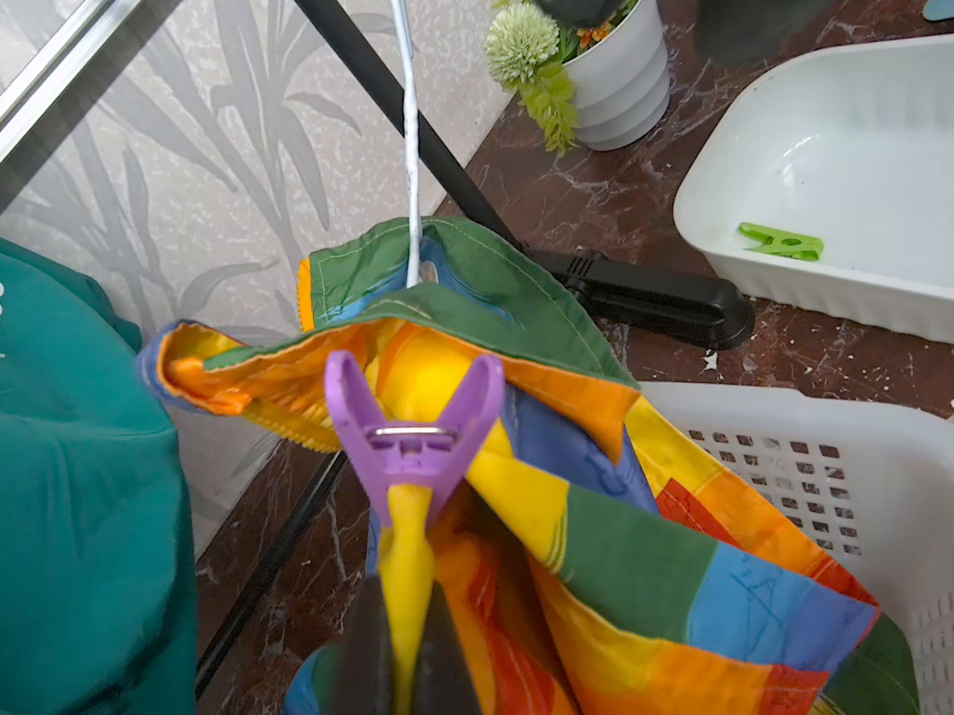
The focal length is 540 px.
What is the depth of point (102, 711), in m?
0.201
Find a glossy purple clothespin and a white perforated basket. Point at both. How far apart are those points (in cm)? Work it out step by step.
Glossy purple clothespin: at (398, 451), depth ≈ 9.5 cm
White perforated basket: at (898, 492), depth ≈ 21.6 cm
Difference across the image ≈ 20.1 cm
Depth difference = 21.6 - 9.5 = 12.1 cm
Total distance = √(difference across the image² + depth difference²) = √(20.1² + 12.1²) = 23.5 cm
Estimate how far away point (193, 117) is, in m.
0.559
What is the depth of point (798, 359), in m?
0.338
